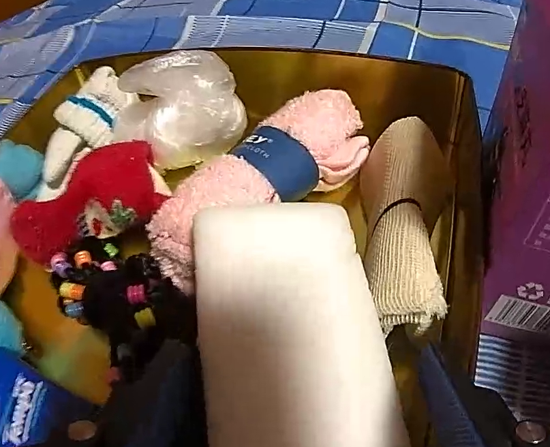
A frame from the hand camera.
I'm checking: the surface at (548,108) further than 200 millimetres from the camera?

no

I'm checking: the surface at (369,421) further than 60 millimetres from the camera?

yes

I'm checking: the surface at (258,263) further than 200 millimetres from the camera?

no

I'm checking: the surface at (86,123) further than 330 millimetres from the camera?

no

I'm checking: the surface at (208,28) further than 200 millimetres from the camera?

yes

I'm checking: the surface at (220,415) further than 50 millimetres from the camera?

yes

